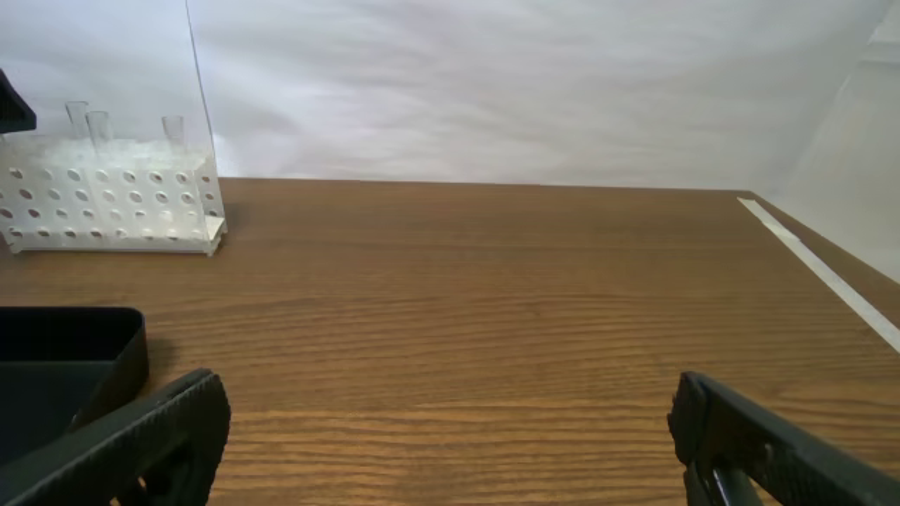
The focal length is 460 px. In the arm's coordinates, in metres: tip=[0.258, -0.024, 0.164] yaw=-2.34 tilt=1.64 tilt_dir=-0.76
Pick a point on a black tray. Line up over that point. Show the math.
Black tray: pixel (73, 349)
Going straight down, the gripper lands: below the picture
Error right in the picture ≈ -0.256 m
Error up in the picture ≈ 0.146 m
Picture right, in the arm's axes = (cos(yaw), sin(yaw)) = (cos(-2.34), sin(-2.34)) = (-0.696, -0.718)
Picture up, in the arm's axes = (-sin(yaw), cos(yaw)) = (0.718, -0.696)
Move = error right · picture right + error up · picture up = -0.256 · (-0.696, -0.718) + 0.146 · (0.718, -0.696) = (0.283, 0.082) m
New position = tip + move = (0.258, -0.024) + (0.283, 0.082) = (0.541, 0.058) m
Distance to move = √(0.283² + 0.082²) = 0.295 m
Lined up to begin with (within 0.02 m)? 0.295 ≥ 0.02, so no
